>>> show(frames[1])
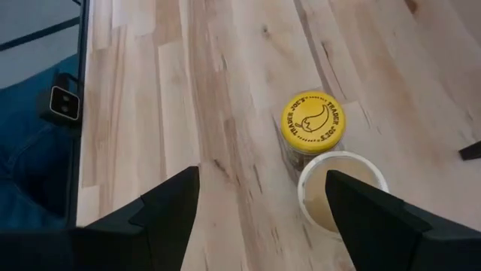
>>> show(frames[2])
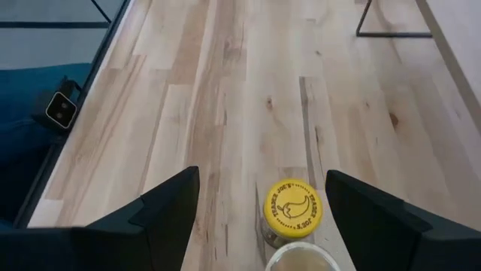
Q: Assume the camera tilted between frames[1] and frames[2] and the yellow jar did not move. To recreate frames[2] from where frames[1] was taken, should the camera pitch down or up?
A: up
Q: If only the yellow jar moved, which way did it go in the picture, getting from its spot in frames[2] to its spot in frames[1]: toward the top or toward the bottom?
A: toward the top
